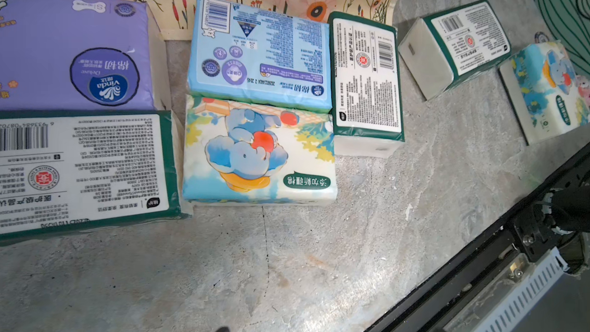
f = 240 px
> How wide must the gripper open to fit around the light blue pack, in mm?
Looks like 132 millimeters.
